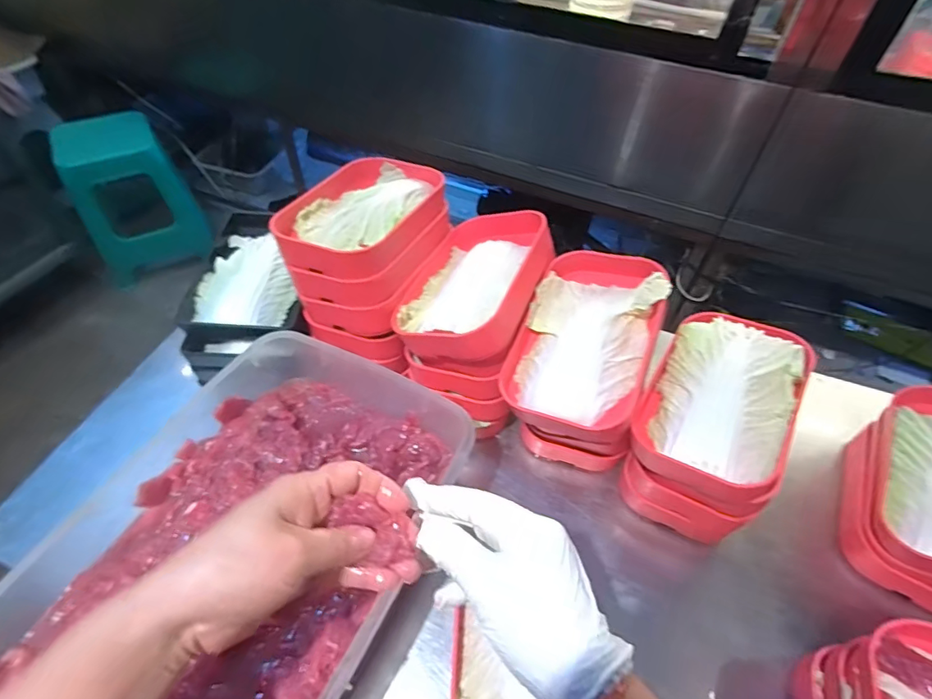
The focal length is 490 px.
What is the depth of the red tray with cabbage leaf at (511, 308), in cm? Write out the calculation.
Edge pixels: (525, 211), (449, 362)
Real size ≈ 17.5 cm
Size in pixels = sqrt((525 - 449)^2 + (362 - 211)^2) = 169 px
Distance = focal length * real size / size in pixels = 490 * 17.5 / 169 = 50.7 cm
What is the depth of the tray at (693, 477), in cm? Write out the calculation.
Edge pixels: (758, 322), (684, 495)
Real size ≈ 18.0 cm
Size in pixels = sqrt((758 - 684)^2 + (495 - 322)^2) = 188 px
Distance = focal length * real size / size in pixels = 490 * 18.0 / 188 = 46.9 cm
